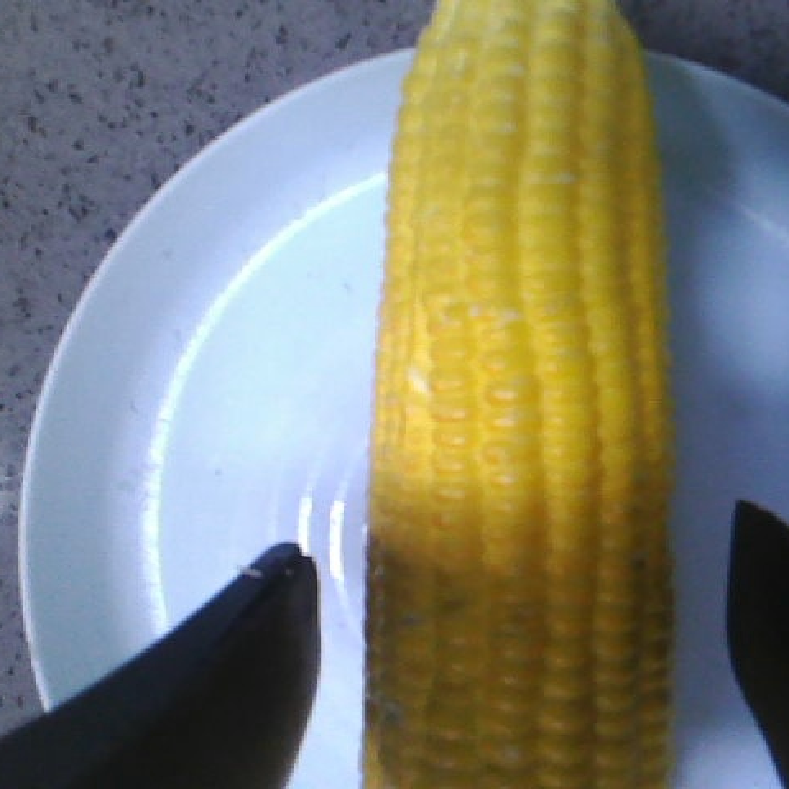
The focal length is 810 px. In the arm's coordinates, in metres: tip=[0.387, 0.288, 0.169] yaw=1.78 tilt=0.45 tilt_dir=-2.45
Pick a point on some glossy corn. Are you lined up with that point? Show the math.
Glossy corn: pixel (520, 617)
Where the gripper would land: (533, 597)
Error right in the picture: about 0.000 m
Error up in the picture: about -0.001 m
Picture right, in the arm's axes = (cos(yaw), sin(yaw)) = (cos(1.78), sin(1.78)) = (-0.208, 0.978)
Picture up, in the arm's axes = (-sin(yaw), cos(yaw)) = (-0.978, -0.208)
Move = error right * picture right + error up * picture up = 0.000 * (-0.208, 0.978) + (-0.001) * (-0.978, -0.208) = (0.001, 0.000) m
New position = tip + move = (0.387, 0.288) + (0.001, 0.000) = (0.388, 0.288) m
Distance to move = sqrt(0.001^2 + 0.000^2) = 0.001 m
Lined up (within 0.02 m)? 0.001 < 0.02, so yes
